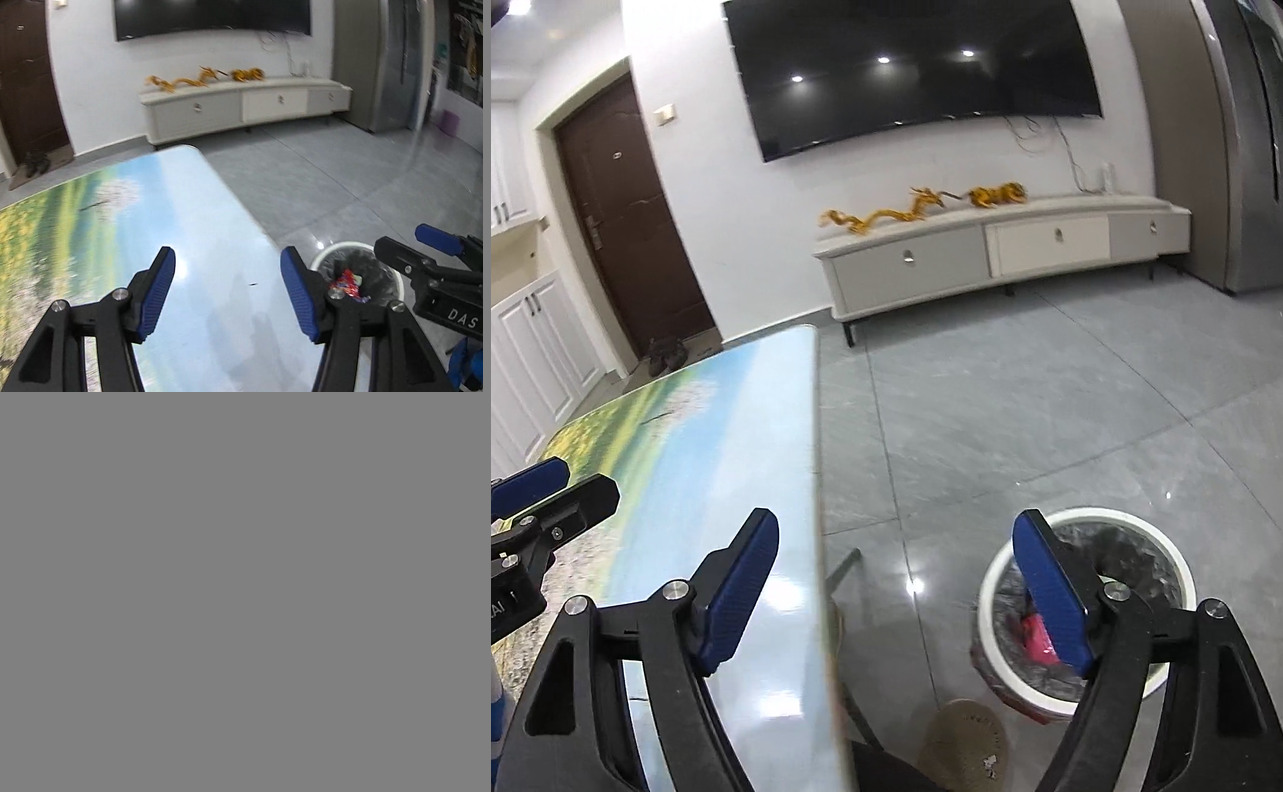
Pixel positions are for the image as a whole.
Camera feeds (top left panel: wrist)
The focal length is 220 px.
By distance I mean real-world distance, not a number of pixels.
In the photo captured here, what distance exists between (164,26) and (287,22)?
98.2 cm

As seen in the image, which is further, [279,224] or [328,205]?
[328,205]

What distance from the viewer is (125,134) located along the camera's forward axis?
4.739ft

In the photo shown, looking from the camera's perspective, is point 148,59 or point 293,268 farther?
point 148,59

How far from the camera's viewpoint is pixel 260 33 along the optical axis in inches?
55.98

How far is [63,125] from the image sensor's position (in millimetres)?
1554

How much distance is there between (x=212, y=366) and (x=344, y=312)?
0.517 ft

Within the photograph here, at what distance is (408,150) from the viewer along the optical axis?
160.9 centimetres

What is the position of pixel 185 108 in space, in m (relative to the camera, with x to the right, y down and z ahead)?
(-0.337, -0.542, 1.267)

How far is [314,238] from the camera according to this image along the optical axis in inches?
34.44

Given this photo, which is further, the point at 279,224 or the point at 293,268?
the point at 279,224

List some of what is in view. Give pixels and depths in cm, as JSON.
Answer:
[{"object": "white-rimmed trash bin", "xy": [340, 247], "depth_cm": 50.5}, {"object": "red wrapper", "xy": [345, 280], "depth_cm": 47.6}, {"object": "table", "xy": [93, 223], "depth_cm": 29.5}, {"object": "long white TV cabinet", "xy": [245, 103], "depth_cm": 144.4}]

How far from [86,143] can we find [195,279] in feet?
5.315

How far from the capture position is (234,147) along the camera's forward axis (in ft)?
4.970

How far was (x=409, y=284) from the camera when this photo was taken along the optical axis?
65.2 centimetres

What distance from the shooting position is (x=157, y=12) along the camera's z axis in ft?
3.211

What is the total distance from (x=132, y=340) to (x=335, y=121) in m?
2.337

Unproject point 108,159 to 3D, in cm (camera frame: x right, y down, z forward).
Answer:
(-97.6, -26.9, 143.0)
